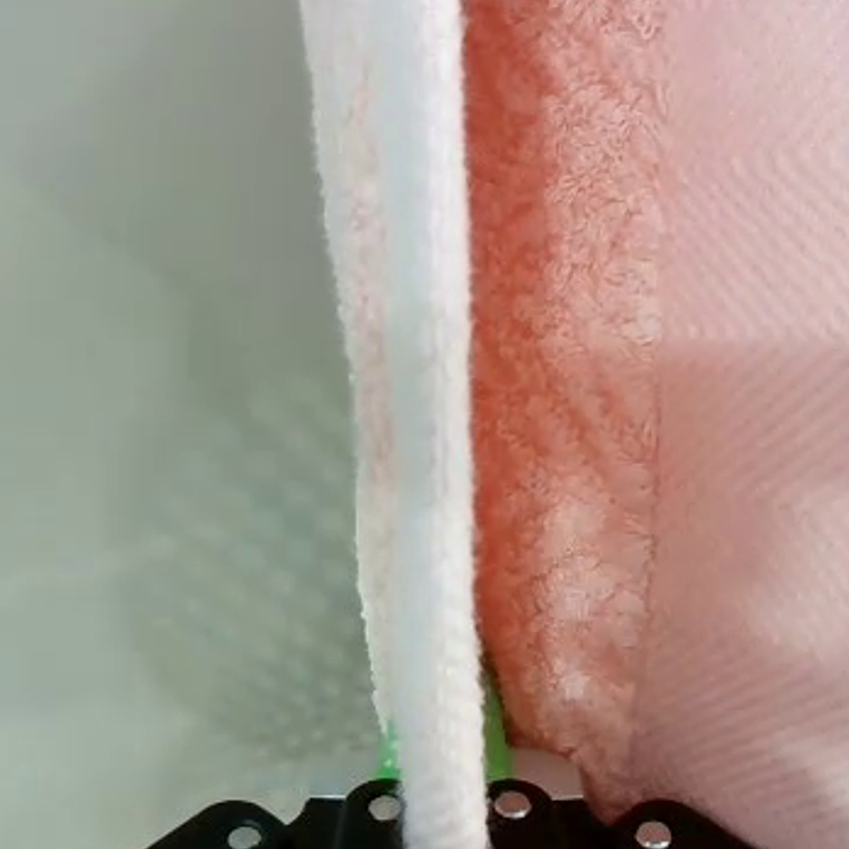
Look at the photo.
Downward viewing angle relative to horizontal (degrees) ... 73
